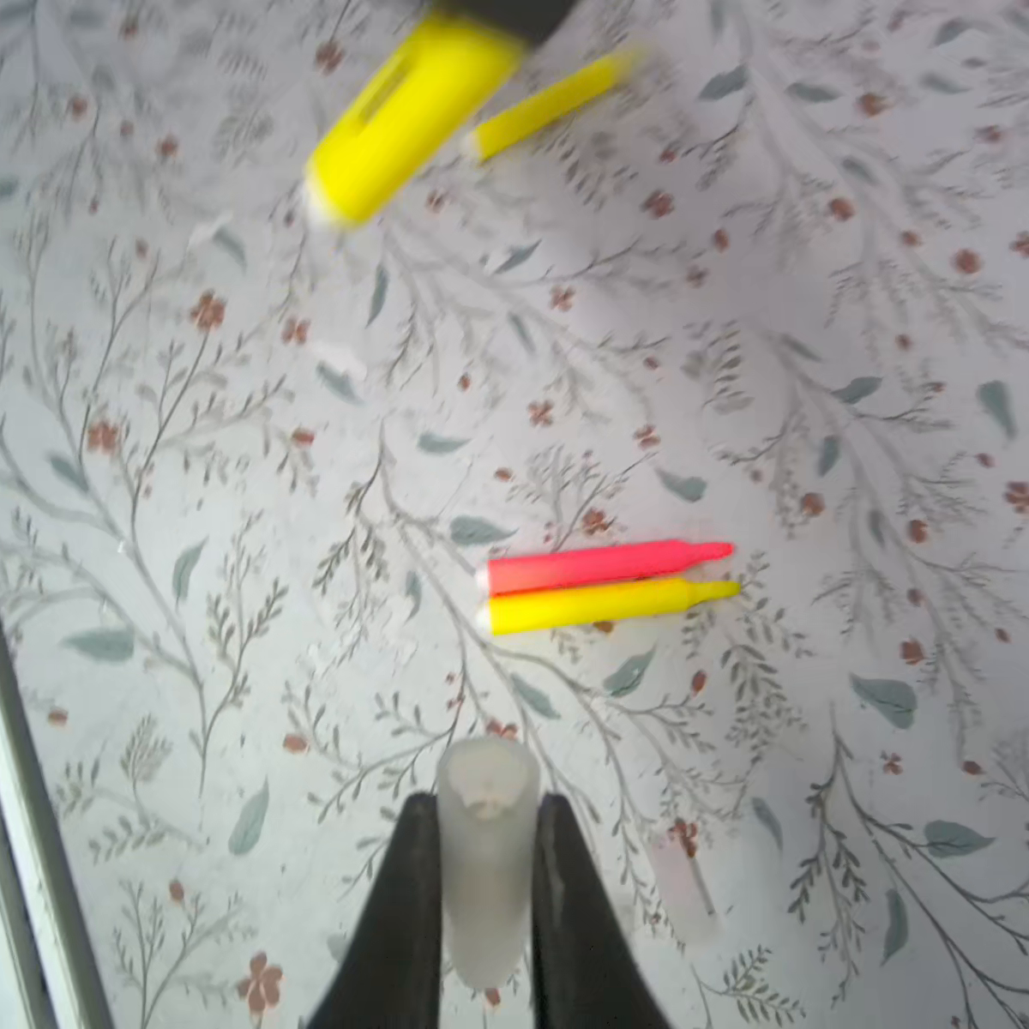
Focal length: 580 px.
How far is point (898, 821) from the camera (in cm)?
25.8
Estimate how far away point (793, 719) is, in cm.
26.5
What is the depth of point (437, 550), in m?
0.28
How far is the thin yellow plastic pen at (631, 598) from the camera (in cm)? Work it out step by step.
True size ≈ 12.2 cm
Edges: (481, 617), (738, 586)
Size in pixels = √((738 - 481)² + (617 - 586)²) = 259 px
Depth = focal length · true size / size in pixels = 580 · 12.2 / 259 = 27.3 cm
